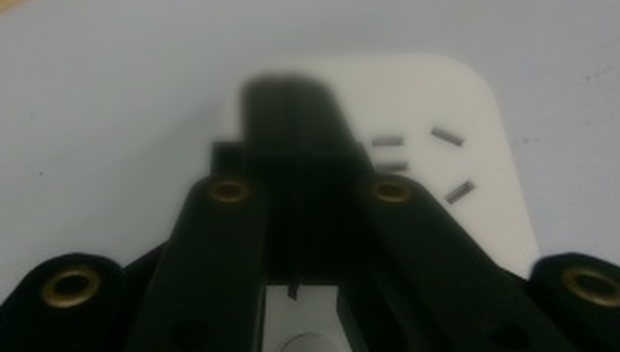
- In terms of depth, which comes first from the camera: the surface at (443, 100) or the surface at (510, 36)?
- the surface at (443, 100)
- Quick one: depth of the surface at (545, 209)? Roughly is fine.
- roughly 6 in
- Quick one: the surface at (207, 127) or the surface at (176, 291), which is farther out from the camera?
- the surface at (207, 127)
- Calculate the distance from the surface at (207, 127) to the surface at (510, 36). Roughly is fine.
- roughly 4 in
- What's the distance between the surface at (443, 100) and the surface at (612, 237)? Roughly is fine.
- roughly 3 in
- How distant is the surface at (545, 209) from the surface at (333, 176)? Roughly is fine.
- roughly 4 in
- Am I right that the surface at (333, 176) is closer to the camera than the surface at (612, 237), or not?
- yes
